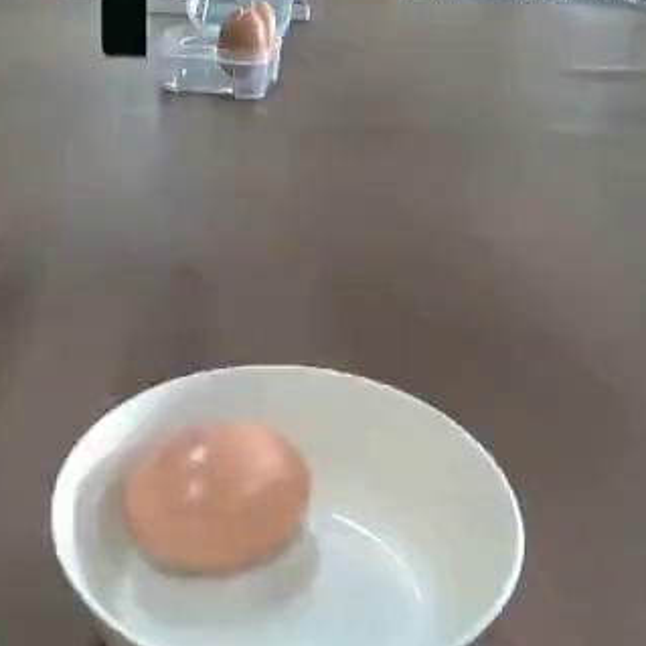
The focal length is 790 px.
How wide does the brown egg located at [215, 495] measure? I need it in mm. Close to 53 millimetres.
